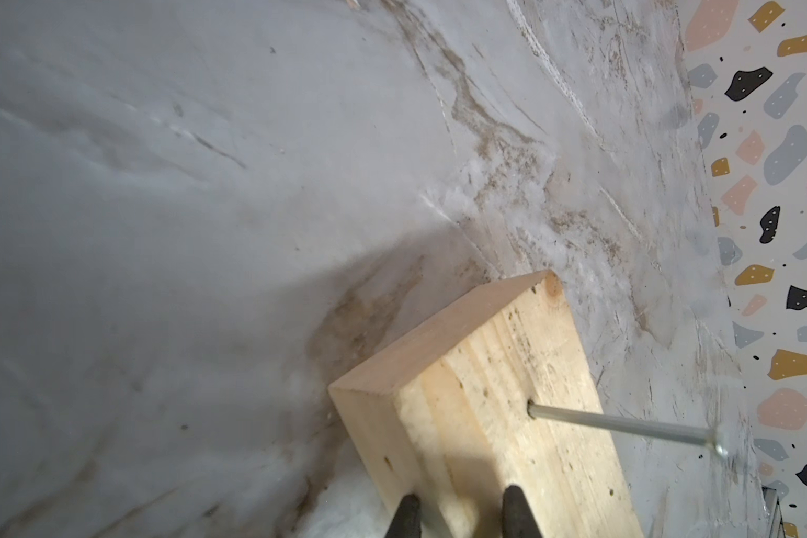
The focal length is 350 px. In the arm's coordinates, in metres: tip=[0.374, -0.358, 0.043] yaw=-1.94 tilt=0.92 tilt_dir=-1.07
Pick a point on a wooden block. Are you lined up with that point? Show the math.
Wooden block: at (448, 438)
Spot straight below the gripper: (447, 512)
Error right in the image ≈ -0.009 m
Error up in the image ≈ 0.020 m
Image right, in the arm's axes = (cos(yaw), sin(yaw)) = (cos(-1.94), sin(-1.94)) = (-0.361, -0.933)
Image up, in the arm's axes = (-sin(yaw), cos(yaw)) = (0.933, -0.361)
Move = error right · image right + error up · image up = -0.009 · (-0.361, -0.933) + 0.020 · (0.933, -0.361) = (0.022, 0.001) m
New position = tip + move = (0.374, -0.358) + (0.022, 0.001) = (0.396, -0.357) m
Length of the move = √(0.022² + 0.001²) = 0.022 m
Lined up (within 0.02 m)? 0.022 ≥ 0.02, so no
